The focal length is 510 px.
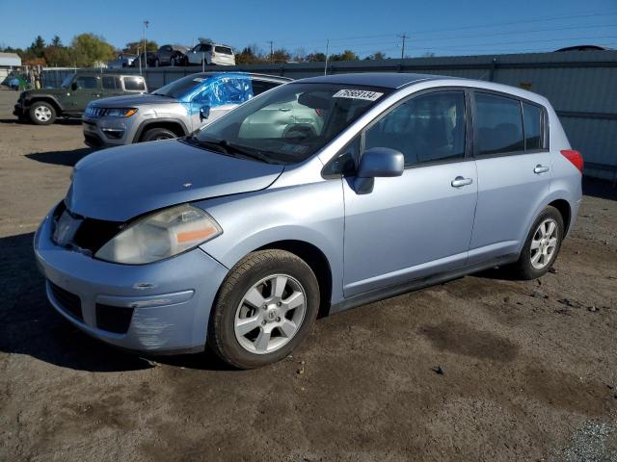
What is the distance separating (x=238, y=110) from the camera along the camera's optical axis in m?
4.15

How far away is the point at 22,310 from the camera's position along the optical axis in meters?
3.50

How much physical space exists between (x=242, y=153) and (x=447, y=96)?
5.22 ft

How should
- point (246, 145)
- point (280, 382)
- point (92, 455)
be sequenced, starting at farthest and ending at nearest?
point (246, 145) > point (280, 382) > point (92, 455)

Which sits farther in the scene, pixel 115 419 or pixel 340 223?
pixel 340 223

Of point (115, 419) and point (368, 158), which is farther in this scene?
point (368, 158)

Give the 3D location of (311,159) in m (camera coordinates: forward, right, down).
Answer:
(3.04, 0.02, -0.43)

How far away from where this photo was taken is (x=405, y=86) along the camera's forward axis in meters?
3.49

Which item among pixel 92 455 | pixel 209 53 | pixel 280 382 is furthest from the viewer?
pixel 209 53

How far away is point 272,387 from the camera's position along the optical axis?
111 inches

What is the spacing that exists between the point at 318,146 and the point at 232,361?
1384mm

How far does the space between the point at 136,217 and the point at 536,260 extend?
3.60 m

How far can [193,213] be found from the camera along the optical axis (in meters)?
2.62

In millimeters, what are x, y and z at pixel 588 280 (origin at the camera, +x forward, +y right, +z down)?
(4824, 2674, 474)

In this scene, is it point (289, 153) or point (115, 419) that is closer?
point (115, 419)

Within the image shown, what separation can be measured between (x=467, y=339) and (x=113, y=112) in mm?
7353

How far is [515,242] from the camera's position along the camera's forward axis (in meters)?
4.25

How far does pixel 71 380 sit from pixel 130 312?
25.4 inches

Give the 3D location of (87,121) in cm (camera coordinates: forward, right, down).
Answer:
(910, -399, -197)

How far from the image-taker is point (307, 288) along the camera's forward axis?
3.00 m

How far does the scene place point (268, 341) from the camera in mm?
2951

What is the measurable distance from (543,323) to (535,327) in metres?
0.12

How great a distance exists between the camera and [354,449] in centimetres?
239
